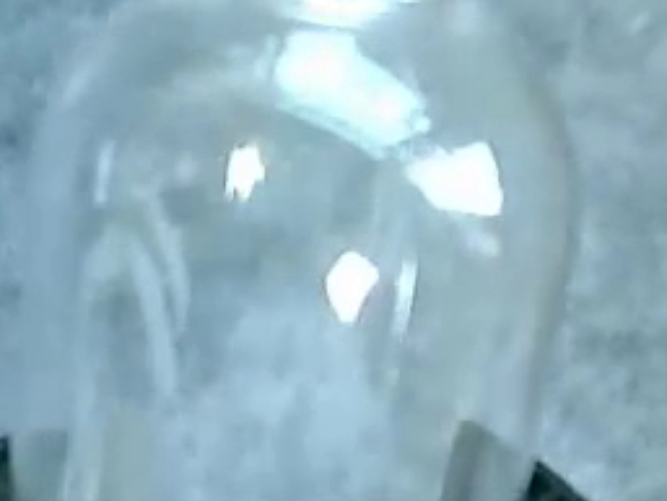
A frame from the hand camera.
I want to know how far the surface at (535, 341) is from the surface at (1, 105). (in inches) 3.4 inches.
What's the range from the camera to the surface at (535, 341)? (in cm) 17.6 centimeters.
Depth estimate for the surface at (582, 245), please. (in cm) 18.5 centimeters.
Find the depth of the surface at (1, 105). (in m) 0.170 meters.
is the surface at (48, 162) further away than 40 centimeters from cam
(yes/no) No.
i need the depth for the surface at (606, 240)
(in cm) 18.6 centimeters.
